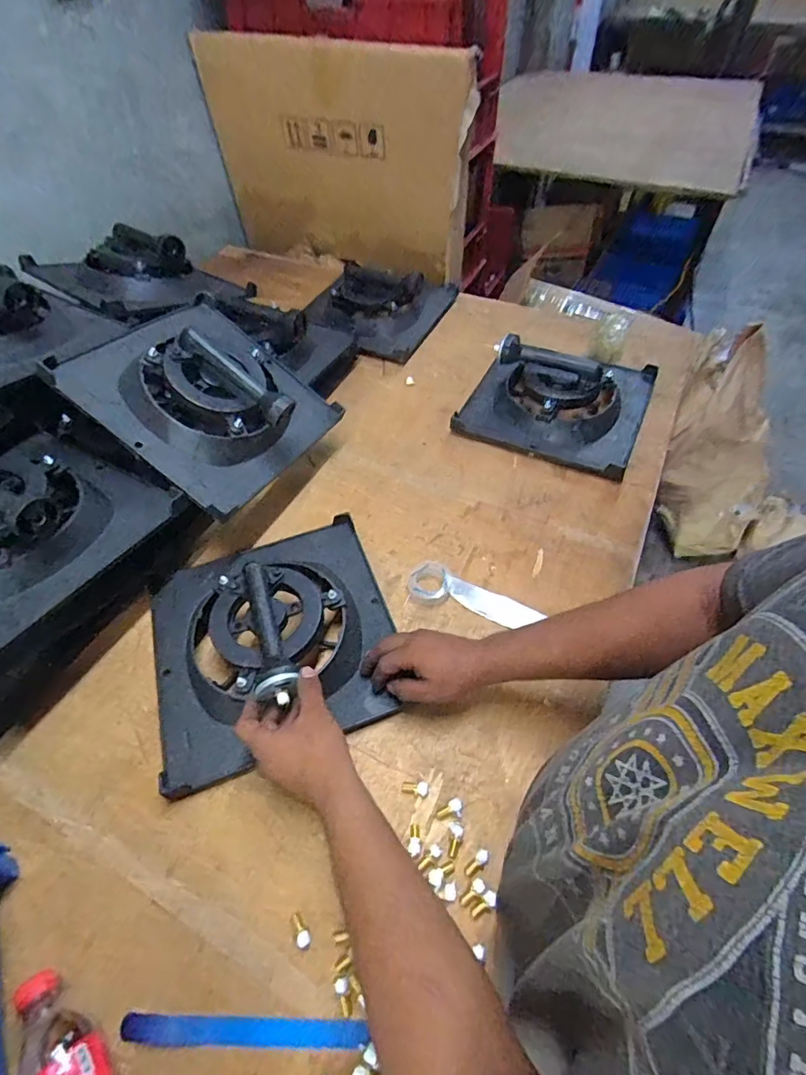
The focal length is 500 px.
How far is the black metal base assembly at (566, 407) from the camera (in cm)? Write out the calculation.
Edge pixels: (477, 384), (639, 432)
Real span ≈ 30.2 cm
Span in pixels = √((639 − 477)² + (432 − 384)²) = 169 px
Distance = focal length × real span / span in pixels = 500 × 30.2 / 169 = 89.3 cm
